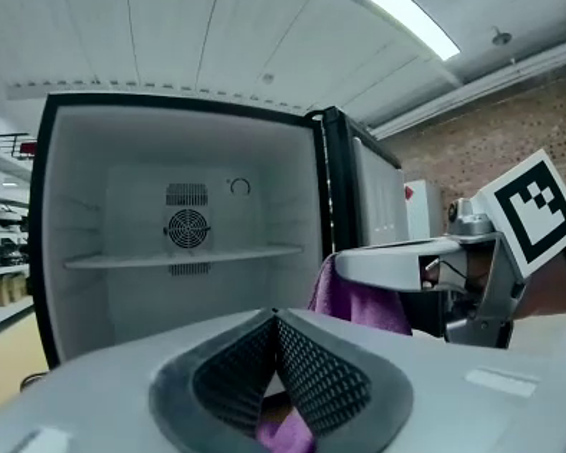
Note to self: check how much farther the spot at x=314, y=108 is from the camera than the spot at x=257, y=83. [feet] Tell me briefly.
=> It's 2.3 ft deeper.
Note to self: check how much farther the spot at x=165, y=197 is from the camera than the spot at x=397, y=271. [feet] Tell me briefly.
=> It's 0.9 ft deeper.
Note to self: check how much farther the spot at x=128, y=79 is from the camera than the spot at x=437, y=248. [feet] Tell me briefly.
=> It's 5.8 ft deeper.
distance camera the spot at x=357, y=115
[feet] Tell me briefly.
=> I'd estimate 11.1 ft.
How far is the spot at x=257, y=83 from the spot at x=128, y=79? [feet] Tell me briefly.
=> Just about 5.4 ft.
